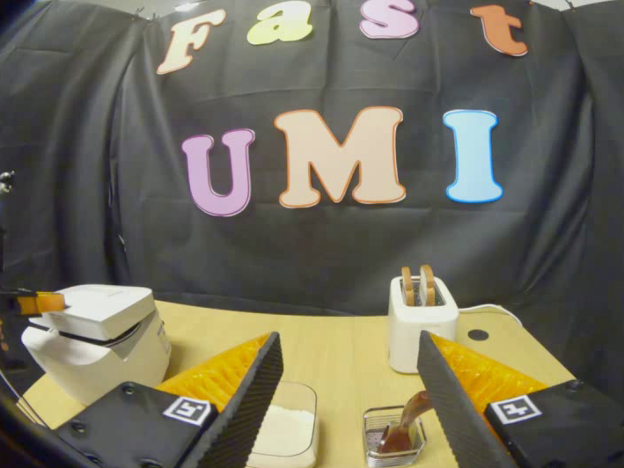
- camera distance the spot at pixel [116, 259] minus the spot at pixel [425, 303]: 342 mm
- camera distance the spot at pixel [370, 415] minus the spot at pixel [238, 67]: -389 mm
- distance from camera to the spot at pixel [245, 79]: 757 mm
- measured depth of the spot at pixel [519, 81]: 597 mm
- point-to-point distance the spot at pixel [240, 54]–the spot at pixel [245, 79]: 122 mm
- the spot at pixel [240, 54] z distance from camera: 739 mm
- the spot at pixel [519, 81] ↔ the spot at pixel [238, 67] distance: 932 mm
